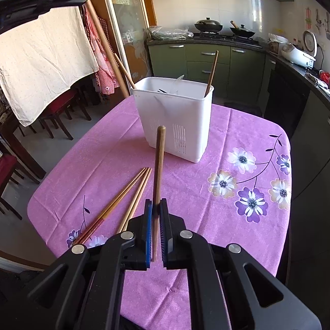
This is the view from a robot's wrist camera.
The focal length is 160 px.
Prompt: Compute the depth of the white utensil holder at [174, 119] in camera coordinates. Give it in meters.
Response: 0.266

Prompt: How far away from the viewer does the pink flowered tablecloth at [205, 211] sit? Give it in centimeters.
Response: 26.9

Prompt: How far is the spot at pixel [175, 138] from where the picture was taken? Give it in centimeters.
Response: 30.5

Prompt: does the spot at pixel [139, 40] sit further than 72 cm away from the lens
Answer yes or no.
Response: yes

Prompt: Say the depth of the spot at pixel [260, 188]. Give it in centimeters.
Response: 28.0

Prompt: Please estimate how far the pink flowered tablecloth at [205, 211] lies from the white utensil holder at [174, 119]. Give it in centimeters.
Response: 17.1

